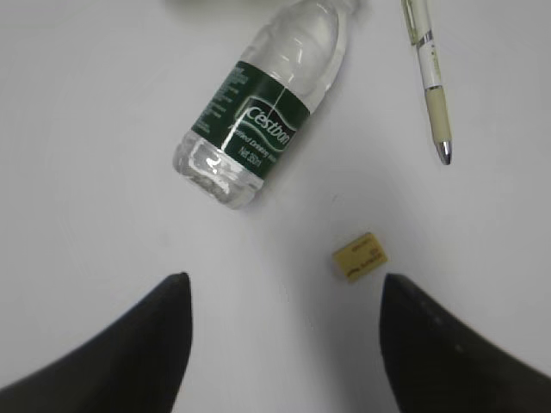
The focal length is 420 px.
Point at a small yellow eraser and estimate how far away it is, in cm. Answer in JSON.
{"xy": [362, 255], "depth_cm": 29.1}
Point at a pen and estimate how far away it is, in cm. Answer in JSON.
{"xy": [417, 21], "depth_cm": 30.1}
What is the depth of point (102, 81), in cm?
31.8
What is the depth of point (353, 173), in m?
0.30
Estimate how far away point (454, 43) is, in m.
0.31
